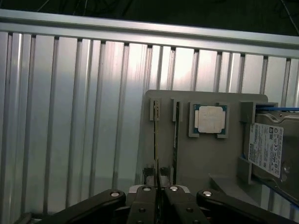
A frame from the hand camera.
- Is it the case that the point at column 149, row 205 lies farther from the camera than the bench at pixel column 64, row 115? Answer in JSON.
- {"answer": false}
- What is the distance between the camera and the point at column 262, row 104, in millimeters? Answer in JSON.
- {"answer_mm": 282}
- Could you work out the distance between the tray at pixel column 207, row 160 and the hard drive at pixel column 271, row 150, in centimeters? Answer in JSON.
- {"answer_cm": 10.1}
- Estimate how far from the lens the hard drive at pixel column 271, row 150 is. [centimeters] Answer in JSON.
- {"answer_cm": 24.8}
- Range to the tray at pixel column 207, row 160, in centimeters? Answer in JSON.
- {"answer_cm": 32.3}
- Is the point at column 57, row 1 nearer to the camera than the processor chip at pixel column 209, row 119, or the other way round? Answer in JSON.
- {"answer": "processor chip at pixel column 209, row 119"}
